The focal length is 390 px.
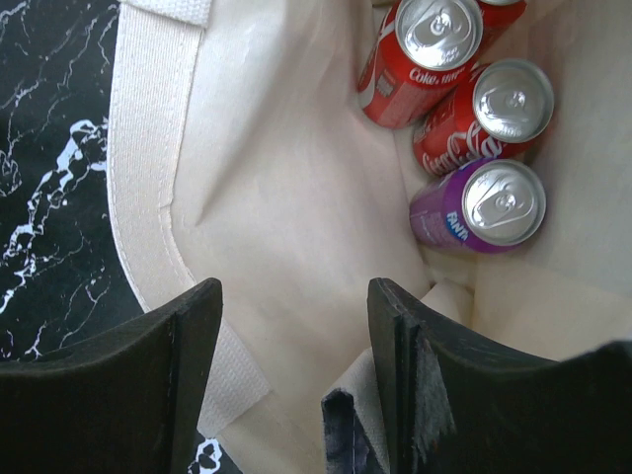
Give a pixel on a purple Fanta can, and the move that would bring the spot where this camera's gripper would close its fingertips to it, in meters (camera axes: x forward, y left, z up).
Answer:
(482,207), offset (0.097, -0.113, 0.038)

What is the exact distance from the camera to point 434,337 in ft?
0.284

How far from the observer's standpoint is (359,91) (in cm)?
32.1

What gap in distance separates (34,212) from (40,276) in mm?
56

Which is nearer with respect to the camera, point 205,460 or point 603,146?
point 603,146

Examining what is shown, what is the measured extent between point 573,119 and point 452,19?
0.317 feet

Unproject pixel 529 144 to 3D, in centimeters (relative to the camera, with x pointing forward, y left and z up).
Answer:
(25.5, -14.1, 6.4)

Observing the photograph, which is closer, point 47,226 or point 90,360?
point 90,360

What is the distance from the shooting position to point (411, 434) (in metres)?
0.093

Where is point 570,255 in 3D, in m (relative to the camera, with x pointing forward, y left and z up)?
(0.224, -0.147, -0.008)

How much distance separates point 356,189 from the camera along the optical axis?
1.016 feet

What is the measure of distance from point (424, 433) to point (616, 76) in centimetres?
22.5

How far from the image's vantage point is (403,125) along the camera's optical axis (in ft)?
1.107

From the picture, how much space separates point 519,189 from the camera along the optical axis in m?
0.245

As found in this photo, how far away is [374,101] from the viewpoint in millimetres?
304

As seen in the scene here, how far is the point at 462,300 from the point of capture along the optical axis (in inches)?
13.66

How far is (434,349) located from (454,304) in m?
0.283

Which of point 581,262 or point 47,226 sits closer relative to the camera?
point 581,262
